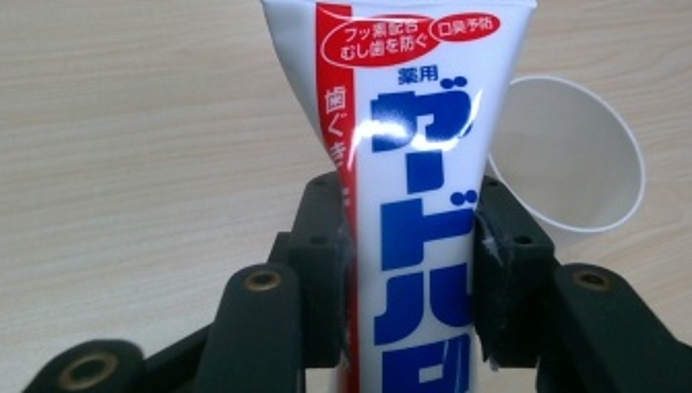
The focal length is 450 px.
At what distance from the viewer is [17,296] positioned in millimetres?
220

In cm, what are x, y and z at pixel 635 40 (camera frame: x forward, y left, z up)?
(37.0, -24.8, 13.4)

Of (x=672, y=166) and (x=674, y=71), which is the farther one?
(x=674, y=71)

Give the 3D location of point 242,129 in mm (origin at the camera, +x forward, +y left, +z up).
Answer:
(276, 63, 41)

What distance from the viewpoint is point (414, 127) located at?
0.278ft

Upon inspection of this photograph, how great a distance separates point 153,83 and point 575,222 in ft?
0.845

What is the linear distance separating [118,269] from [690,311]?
0.338 meters

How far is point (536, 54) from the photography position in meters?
0.344

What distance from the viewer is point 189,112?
0.274 m

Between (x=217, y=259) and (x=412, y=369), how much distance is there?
6.82 inches

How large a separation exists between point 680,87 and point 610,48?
6.5cm

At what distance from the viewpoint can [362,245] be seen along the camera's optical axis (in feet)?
0.286

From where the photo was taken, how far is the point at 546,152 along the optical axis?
0.829ft

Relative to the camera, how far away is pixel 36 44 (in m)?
0.275

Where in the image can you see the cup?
(569, 170)

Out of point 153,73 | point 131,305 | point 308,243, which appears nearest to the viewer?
point 308,243

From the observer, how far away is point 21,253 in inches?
8.98

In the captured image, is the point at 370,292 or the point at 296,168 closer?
the point at 370,292
